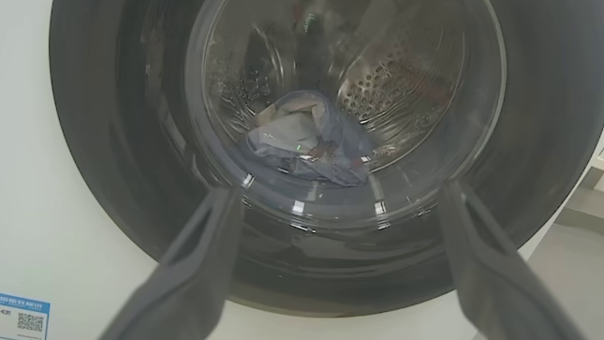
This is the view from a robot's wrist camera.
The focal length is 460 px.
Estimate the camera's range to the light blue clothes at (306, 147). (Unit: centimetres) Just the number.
50.4
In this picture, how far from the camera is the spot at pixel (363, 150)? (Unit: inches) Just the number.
20.2
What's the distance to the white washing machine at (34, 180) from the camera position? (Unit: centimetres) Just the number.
42.4
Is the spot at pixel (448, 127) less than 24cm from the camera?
No
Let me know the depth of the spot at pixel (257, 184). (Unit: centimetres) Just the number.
47.4
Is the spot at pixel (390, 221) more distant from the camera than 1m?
No
